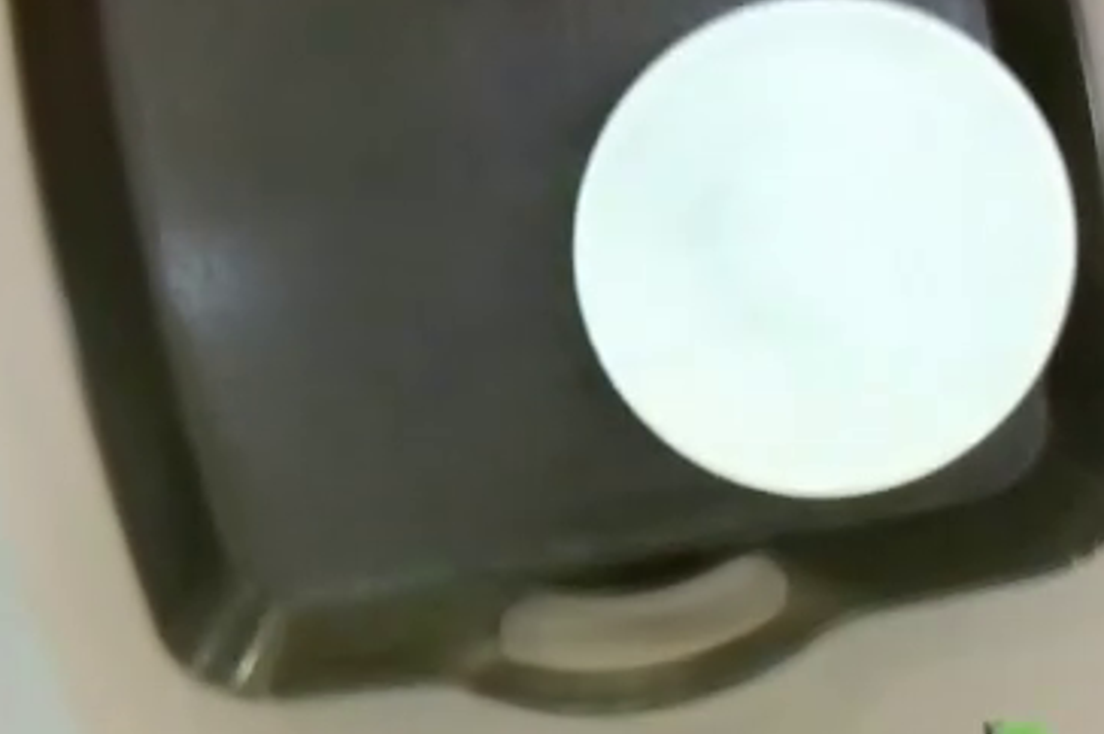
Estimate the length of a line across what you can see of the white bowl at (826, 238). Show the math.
True size ~ 11.3 cm
Opposite edges: (574, 245), (1075, 245)
Size in the image = 1075 - 574 = 501 px
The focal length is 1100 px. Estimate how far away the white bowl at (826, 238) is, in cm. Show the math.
Depth = focal length * true size / size in the image = 1100 * 11.3 / 501 = 24.8 cm
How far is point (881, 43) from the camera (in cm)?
23.2
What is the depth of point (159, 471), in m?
0.30
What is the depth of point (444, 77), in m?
0.29
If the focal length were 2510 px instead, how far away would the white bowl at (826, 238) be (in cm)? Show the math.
Depth = focal length * true size / size in the image = 2510 * 11.3 / 501 = 56.6 cm
